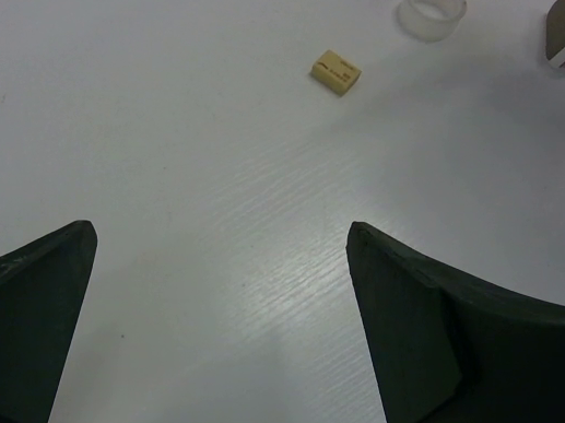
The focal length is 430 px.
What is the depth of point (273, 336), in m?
0.26
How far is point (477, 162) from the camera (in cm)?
31.2
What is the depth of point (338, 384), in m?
0.25
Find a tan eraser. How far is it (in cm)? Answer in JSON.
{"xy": [331, 70], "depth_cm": 32.7}
